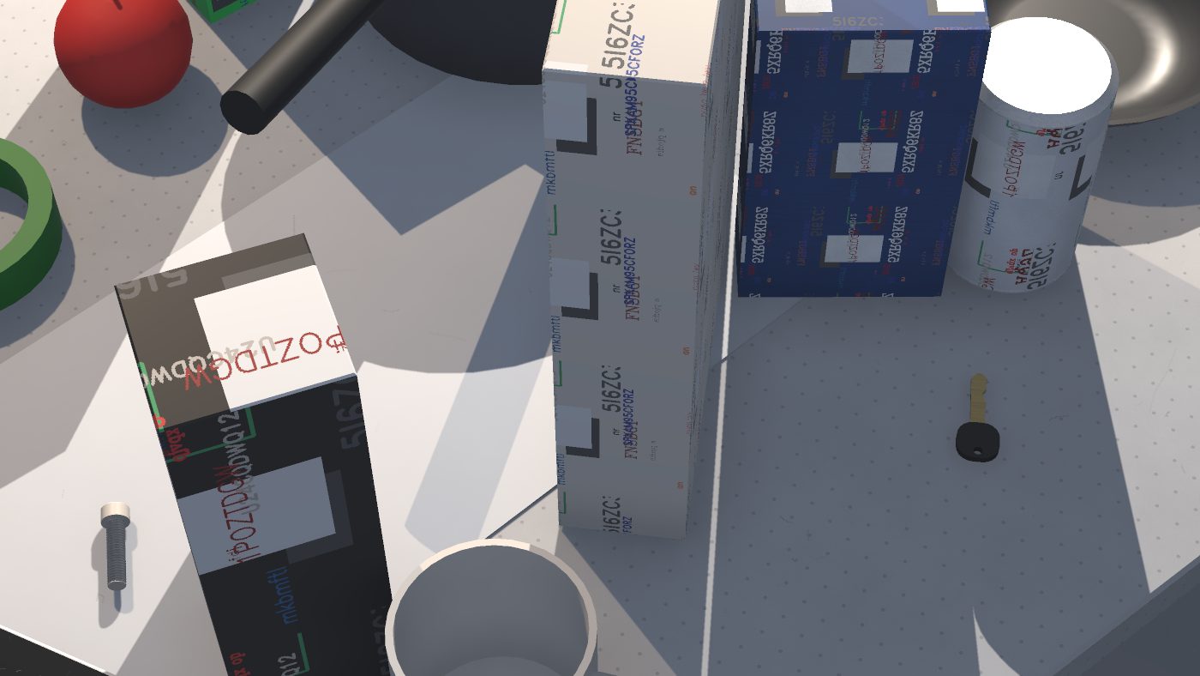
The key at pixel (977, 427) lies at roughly 983mm from the camera.
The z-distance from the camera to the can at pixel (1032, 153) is 951mm.
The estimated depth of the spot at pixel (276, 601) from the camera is 830mm.
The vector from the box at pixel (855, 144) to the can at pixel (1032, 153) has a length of 77mm.
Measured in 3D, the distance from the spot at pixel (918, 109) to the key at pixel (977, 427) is 151mm.
